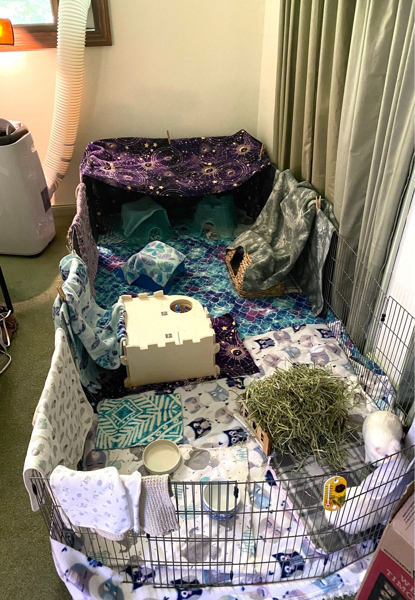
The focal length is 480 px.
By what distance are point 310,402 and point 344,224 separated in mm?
911

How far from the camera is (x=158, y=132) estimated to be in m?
3.63

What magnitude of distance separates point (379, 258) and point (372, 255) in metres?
0.04

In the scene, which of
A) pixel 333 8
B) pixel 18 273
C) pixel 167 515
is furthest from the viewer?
pixel 18 273

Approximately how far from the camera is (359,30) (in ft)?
6.57

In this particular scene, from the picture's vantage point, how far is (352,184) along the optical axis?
2.17 meters

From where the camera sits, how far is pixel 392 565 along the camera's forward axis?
1.26 meters

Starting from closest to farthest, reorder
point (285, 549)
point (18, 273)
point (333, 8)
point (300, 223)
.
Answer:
point (285, 549)
point (333, 8)
point (300, 223)
point (18, 273)

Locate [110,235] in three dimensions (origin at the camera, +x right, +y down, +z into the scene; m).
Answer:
(-0.69, -0.46, 3.39)

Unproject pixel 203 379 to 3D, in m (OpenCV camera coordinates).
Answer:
(-0.02, 0.37, 2.22)

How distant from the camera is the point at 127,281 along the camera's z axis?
9.43ft

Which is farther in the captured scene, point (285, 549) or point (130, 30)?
point (130, 30)

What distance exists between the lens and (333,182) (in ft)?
8.18

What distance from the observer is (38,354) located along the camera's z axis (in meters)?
2.49

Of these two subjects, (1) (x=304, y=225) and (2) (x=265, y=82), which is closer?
(1) (x=304, y=225)

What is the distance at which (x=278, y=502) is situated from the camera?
1.63m

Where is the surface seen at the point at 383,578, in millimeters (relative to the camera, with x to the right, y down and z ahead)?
(475, 753, 1294)

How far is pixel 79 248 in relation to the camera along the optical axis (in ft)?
7.92

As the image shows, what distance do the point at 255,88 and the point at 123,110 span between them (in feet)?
3.24

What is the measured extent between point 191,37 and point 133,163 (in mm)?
955

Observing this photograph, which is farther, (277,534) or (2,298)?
(2,298)

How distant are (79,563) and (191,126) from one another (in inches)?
120

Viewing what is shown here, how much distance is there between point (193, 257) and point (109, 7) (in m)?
1.72
